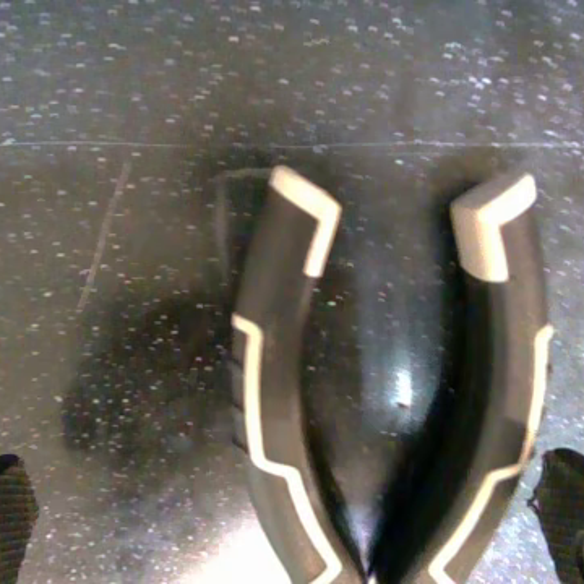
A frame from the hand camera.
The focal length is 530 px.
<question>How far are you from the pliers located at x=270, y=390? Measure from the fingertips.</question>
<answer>20 mm, roughly.</answer>
